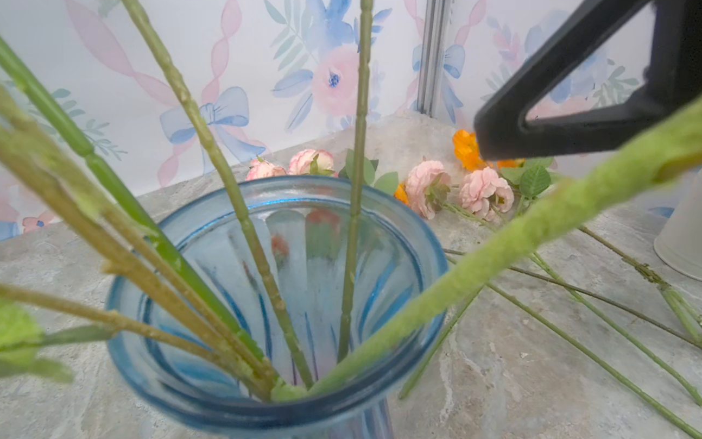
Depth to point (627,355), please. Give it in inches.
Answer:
I'd estimate 13.3 inches.
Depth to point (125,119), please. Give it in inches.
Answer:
I'd estimate 21.8 inches.
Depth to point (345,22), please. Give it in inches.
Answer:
I'd estimate 28.0 inches.
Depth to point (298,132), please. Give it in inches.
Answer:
I'd estimate 29.0 inches.
